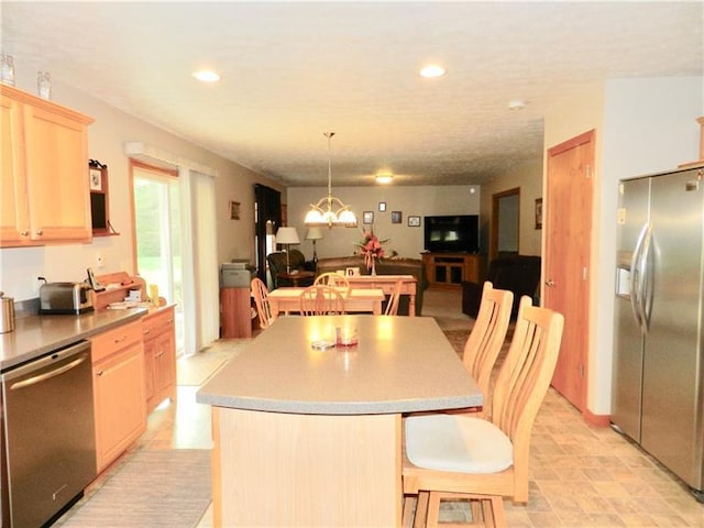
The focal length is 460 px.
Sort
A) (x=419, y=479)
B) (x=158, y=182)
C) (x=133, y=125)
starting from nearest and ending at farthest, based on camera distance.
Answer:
(x=419, y=479), (x=133, y=125), (x=158, y=182)

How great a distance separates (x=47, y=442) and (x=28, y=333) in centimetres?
57

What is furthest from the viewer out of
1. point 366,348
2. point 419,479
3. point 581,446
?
point 581,446

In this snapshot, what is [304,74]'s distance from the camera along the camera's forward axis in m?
2.96

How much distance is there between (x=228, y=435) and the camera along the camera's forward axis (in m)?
1.52

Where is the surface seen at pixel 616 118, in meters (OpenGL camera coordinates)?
(1.82, 1.00, -3.15)

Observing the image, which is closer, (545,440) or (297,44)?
(297,44)

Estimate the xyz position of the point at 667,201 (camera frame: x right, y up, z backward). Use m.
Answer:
(1.82, 0.36, -2.65)

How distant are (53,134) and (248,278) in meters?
3.55

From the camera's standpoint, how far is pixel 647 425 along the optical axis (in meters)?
2.79

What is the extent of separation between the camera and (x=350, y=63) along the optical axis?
109 inches

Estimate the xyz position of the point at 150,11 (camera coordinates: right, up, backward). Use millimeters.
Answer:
(-928, 1161, -2111)

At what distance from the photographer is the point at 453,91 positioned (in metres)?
3.35

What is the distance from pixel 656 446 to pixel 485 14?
2578mm

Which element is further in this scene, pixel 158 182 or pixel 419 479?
pixel 158 182

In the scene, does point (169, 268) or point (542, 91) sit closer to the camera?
point (542, 91)

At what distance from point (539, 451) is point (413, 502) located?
104 cm

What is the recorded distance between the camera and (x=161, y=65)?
9.12 feet

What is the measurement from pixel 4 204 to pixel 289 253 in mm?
7152

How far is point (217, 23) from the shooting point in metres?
2.23

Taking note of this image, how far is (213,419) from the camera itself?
1.53 meters

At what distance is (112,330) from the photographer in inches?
105

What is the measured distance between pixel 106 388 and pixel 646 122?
3836mm
